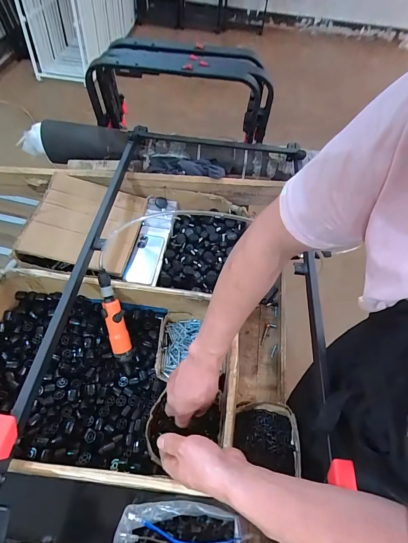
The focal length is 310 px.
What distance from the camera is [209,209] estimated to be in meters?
0.925

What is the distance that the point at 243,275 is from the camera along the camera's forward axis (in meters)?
0.463

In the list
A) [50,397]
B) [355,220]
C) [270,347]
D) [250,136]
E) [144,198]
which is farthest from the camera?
[250,136]

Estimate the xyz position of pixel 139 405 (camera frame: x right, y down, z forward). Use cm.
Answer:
(-13.3, 27.6, 63.0)

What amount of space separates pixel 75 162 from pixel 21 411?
0.748 metres

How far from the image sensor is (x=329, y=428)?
43.5cm

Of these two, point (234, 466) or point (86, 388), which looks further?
point (86, 388)

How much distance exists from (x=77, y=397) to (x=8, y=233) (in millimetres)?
1662

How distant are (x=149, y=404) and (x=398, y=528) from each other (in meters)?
0.451

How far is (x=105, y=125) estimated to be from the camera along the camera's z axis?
3.450ft

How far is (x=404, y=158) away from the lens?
237 millimetres

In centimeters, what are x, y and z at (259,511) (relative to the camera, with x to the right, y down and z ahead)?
(6.1, 26.5, 33.8)

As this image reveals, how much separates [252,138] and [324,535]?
1.003m

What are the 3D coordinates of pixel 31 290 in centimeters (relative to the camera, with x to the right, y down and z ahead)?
(-40.5, 4.4, 72.2)

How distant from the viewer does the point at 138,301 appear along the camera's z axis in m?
0.703

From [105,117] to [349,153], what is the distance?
979mm

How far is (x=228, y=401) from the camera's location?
52.8cm

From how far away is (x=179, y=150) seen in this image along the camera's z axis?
0.944 meters

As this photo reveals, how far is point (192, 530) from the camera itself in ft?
1.459

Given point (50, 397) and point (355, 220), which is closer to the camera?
point (355, 220)

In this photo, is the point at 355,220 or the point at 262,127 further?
the point at 262,127

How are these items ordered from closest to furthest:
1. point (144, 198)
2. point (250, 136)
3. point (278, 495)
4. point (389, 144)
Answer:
point (389, 144) < point (278, 495) < point (144, 198) < point (250, 136)

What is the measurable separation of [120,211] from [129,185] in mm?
105
